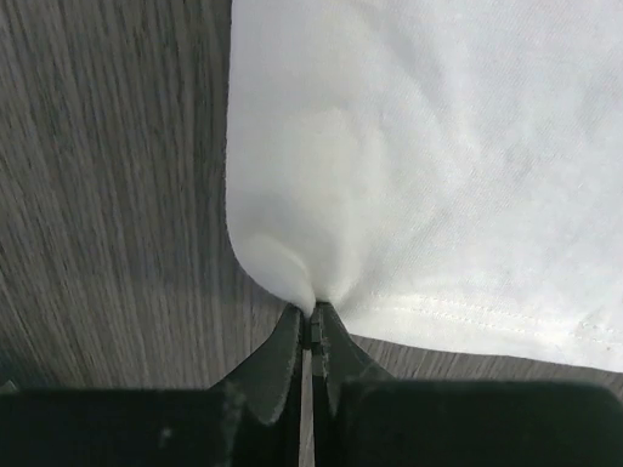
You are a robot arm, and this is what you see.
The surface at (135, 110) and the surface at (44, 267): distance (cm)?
Estimated: 6.5 cm.
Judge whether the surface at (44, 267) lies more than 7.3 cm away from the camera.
Yes.
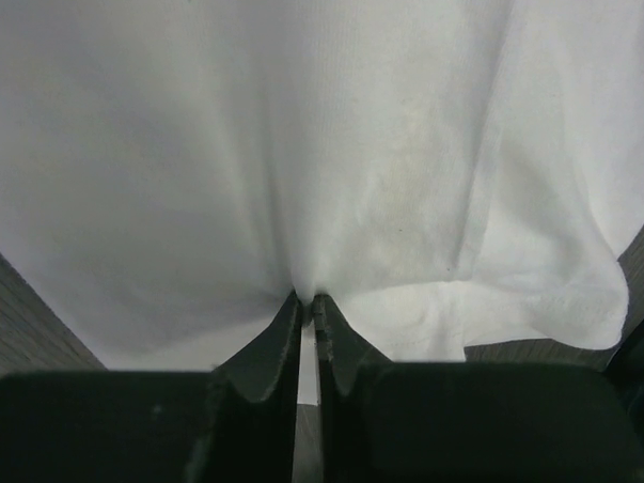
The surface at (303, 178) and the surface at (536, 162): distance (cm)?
Estimated: 6.8 cm.
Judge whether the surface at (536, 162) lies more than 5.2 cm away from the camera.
Yes.
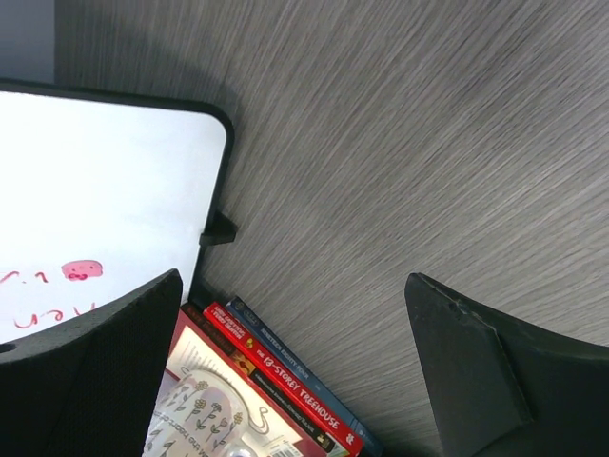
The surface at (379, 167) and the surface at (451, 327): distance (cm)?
Estimated: 14.0 cm.
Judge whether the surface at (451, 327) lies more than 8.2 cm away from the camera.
Yes.
